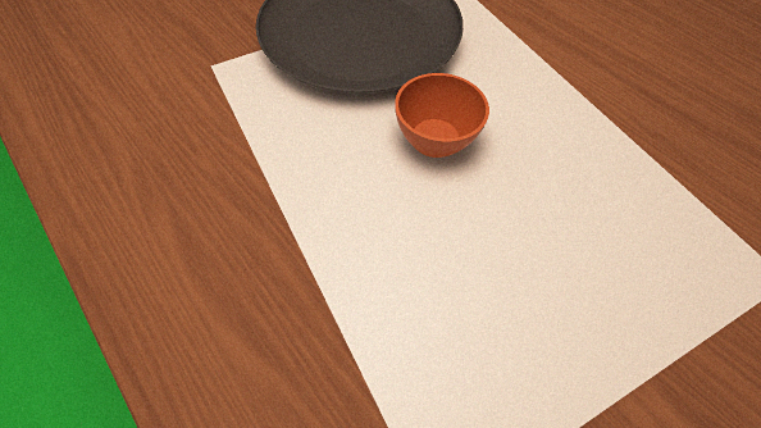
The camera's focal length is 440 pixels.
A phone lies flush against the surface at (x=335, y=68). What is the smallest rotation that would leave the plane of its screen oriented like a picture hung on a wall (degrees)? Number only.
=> 90
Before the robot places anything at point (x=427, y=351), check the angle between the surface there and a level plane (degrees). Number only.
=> 0
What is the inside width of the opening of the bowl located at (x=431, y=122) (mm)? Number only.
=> 75
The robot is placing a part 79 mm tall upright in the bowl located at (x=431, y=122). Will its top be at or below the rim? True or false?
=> False
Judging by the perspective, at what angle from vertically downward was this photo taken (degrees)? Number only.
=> 31
